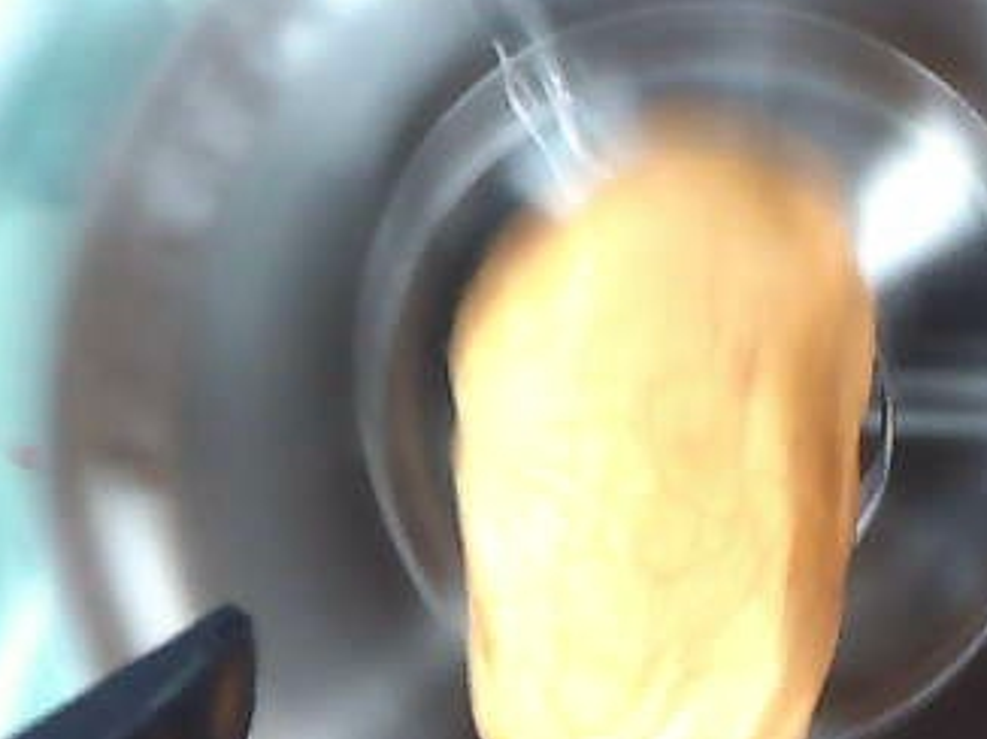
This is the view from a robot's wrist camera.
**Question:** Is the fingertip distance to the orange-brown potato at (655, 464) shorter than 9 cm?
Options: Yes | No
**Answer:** Yes

